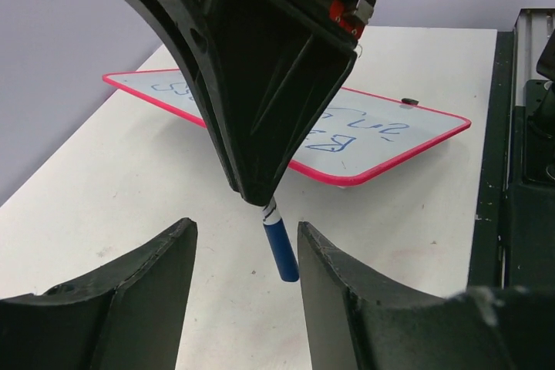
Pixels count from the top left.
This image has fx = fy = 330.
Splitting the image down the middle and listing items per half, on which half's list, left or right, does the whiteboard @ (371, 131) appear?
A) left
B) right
B)
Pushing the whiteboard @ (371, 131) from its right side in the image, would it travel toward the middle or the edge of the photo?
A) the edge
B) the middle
B)
